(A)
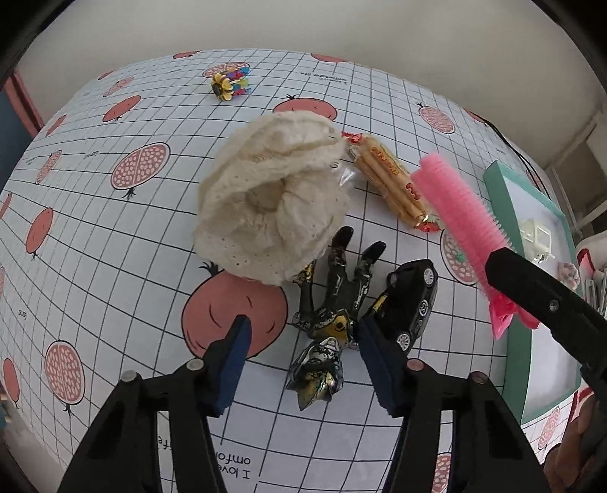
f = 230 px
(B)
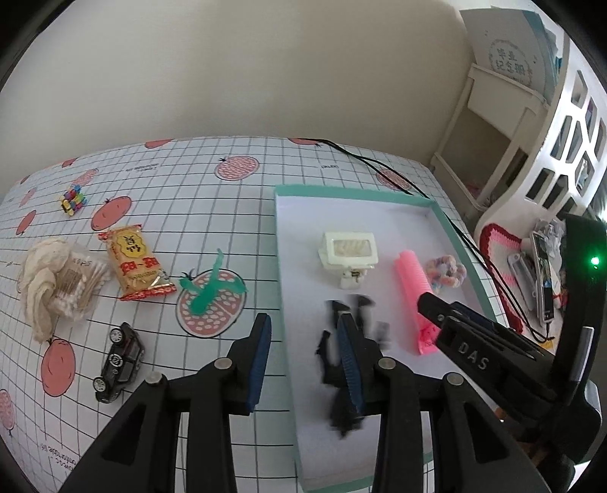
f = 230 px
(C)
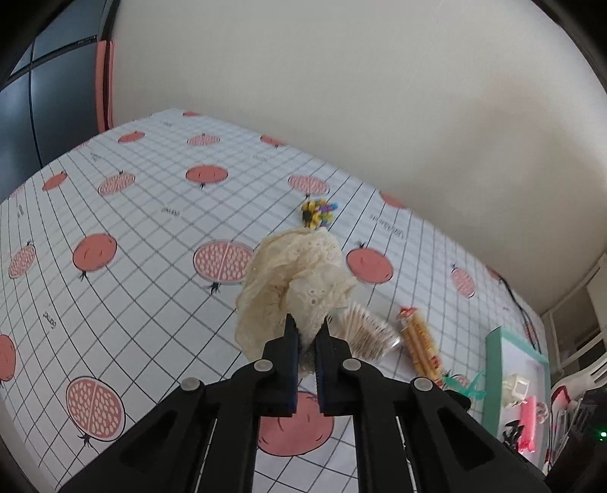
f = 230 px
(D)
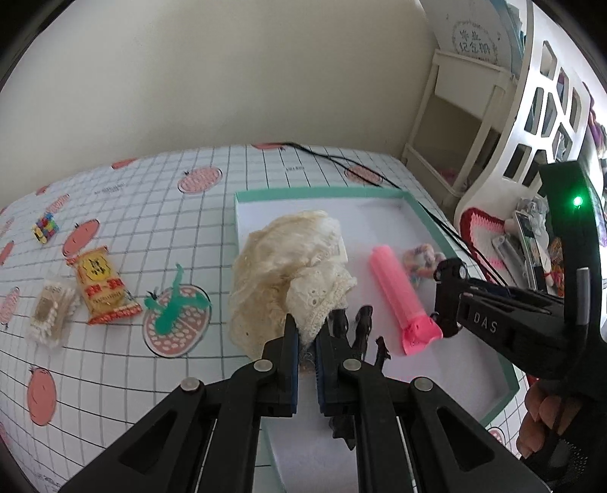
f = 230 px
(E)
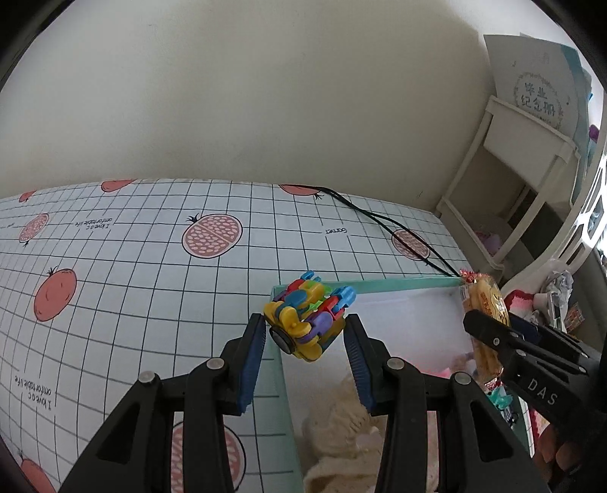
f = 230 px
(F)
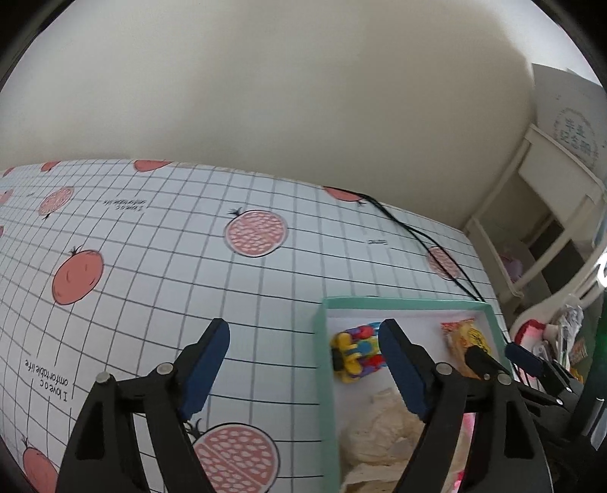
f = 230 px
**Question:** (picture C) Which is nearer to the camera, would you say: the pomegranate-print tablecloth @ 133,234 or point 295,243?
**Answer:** Should be point 295,243.

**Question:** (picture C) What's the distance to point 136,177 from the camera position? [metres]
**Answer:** Approximately 0.300m.

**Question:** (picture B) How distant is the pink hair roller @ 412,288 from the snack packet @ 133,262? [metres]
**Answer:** They're about 0.265m apart.

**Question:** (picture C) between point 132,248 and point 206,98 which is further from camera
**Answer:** Point 206,98 is the more distant one.

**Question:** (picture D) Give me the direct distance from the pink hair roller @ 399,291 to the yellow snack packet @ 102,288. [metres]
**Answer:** Looks like 0.262m.

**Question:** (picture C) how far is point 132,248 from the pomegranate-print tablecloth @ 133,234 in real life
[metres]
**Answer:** Somewhere around 0.023m.

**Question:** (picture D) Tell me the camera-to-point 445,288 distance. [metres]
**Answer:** Roughly 0.186m.

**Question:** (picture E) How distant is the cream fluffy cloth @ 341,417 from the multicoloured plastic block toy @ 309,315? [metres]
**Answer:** Around 0.066m, point to point.

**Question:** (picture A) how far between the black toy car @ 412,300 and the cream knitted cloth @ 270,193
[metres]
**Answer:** The distance is about 0.099m.

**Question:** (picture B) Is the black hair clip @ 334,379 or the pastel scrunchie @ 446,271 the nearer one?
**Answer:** Closer: the black hair clip

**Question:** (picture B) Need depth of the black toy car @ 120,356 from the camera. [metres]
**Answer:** Depth: 0.125m.

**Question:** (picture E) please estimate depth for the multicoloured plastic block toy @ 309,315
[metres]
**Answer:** The depth is 0.105m.

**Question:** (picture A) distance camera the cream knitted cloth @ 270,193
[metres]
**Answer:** Around 0.113m.

